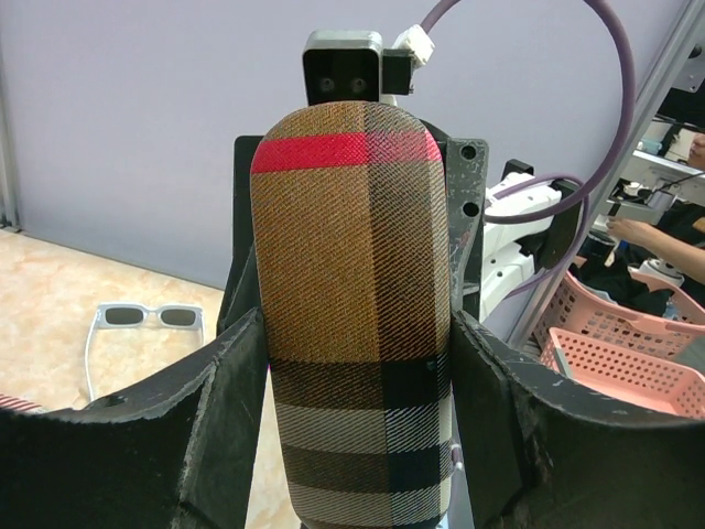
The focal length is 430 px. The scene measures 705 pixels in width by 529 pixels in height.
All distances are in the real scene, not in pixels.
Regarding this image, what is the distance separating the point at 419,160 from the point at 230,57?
669mm

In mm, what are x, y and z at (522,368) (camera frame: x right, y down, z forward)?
(36, 22, 93)

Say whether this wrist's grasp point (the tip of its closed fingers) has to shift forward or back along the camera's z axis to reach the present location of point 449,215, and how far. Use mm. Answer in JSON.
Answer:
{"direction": "forward", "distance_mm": 58}

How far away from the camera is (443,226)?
12.7 centimetres

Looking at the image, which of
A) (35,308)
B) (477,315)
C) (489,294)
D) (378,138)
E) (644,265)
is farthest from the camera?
(644,265)

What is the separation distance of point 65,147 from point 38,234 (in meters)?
0.208

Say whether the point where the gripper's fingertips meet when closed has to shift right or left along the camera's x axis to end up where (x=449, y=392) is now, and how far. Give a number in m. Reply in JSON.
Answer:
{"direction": "right", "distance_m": 0.028}

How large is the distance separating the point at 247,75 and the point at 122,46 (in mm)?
205

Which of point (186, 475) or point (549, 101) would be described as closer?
point (186, 475)

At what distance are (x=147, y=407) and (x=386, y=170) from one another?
0.081 m

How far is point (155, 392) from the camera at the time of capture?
79 mm

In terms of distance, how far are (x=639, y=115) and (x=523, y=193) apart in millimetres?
321

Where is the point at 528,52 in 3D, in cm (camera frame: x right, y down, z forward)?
(24.6, -30.8, 61.8)

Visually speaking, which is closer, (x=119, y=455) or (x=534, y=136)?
(x=119, y=455)

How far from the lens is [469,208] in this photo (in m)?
0.211

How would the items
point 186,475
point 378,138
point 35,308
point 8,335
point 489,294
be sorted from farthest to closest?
point 35,308 > point 8,335 > point 489,294 > point 378,138 > point 186,475

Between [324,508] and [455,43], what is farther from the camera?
[455,43]

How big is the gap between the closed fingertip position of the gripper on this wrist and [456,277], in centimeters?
5.1

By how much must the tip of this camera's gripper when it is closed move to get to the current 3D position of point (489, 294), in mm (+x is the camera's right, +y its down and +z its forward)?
(157, 16, 367)

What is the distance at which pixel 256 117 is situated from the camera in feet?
2.352

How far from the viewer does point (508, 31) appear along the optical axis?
60.8 cm

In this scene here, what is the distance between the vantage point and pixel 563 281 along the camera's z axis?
859 millimetres

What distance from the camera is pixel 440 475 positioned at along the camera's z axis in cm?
13.2

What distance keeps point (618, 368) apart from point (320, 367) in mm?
916

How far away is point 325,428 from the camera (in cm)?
12.9

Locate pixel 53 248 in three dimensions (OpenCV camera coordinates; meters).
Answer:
(-0.549, -0.030, 0.767)

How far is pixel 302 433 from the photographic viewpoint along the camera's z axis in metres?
0.132
